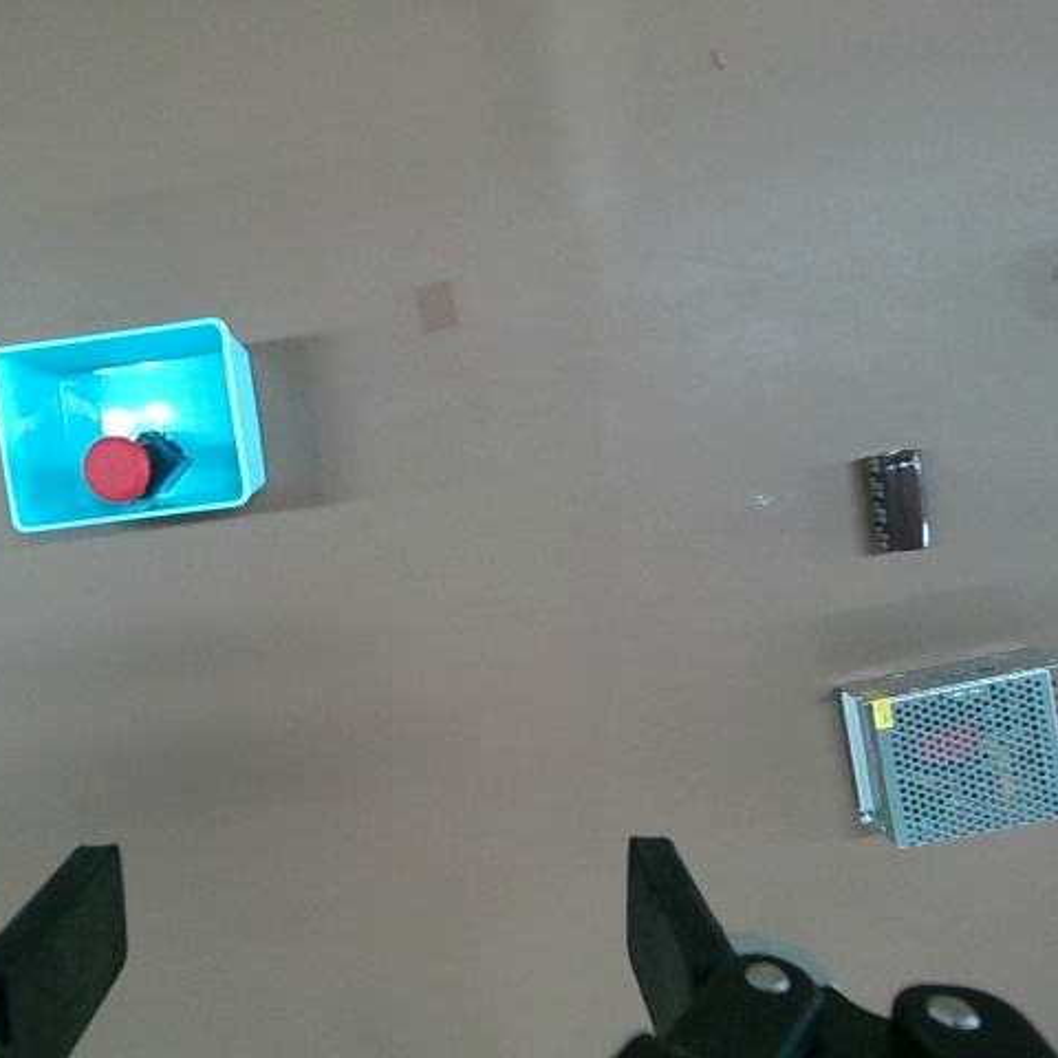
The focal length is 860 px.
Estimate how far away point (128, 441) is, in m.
0.491
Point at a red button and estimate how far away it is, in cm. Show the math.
Position in the image: (115, 461)
Edge pixels: (84, 469), (150, 469)
Apparent span = 150 - 84 = 66 px
Actual span: about 3.9 cm
Distance = focal length * actual span / apparent span = 860 * 3.9 / 66 = 50.8 cm
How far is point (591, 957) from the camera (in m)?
0.591
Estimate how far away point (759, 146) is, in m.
0.533
